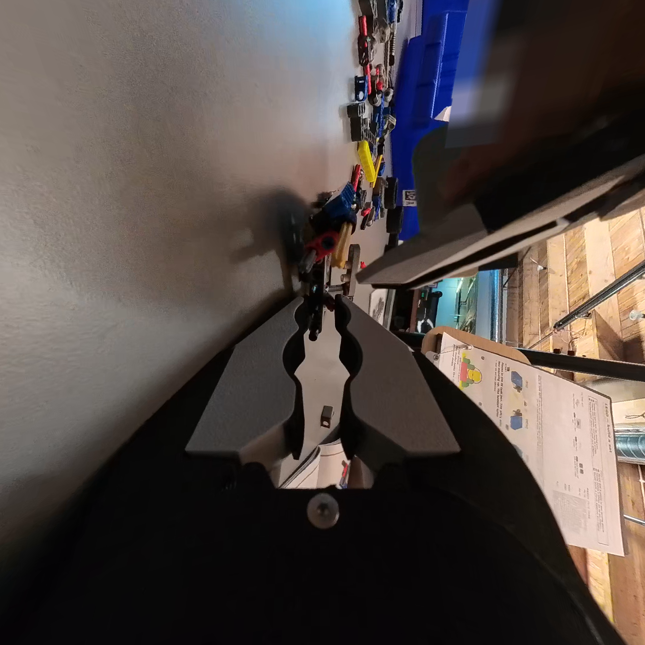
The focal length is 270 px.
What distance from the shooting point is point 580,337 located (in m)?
4.481

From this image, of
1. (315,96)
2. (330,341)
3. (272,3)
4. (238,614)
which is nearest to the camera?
(238,614)

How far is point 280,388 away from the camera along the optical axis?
0.079 m

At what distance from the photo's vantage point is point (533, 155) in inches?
3.73

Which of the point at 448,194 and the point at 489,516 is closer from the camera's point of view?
the point at 489,516

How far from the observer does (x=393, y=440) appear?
0.066 meters

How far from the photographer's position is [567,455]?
1.628 feet

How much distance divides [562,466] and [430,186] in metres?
0.618

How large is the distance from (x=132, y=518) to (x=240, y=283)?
0.073 m

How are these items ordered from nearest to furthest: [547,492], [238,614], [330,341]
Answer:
1. [238,614]
2. [330,341]
3. [547,492]

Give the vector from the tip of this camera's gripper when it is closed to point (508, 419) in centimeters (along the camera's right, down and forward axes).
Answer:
(33.3, 18.8, 33.1)

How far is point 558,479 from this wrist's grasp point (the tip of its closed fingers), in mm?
599

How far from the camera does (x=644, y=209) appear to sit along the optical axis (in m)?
3.510

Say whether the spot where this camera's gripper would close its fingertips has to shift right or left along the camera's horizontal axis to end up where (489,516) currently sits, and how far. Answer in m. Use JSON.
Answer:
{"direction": "right", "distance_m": 0.032}

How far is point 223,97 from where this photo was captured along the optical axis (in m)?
0.083

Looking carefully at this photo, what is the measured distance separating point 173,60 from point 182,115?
1.1 cm

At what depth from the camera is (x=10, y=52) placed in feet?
0.137

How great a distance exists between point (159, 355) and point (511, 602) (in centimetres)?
8.6

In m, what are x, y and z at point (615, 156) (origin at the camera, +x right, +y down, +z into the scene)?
(0.085, -0.048, 0.078)

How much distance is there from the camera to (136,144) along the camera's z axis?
0.200 ft

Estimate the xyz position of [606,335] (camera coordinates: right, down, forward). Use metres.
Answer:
(3.988, 0.186, 3.800)

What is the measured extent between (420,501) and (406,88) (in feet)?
1.630

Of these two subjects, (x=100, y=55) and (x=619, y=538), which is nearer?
(x=100, y=55)

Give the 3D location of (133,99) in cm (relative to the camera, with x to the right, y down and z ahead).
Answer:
(-4.1, -4.9, 5.9)

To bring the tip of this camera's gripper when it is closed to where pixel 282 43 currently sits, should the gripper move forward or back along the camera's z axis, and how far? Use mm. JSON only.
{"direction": "back", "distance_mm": 44}

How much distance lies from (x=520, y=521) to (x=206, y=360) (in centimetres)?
9.0

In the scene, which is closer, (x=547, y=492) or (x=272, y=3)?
(x=272, y=3)
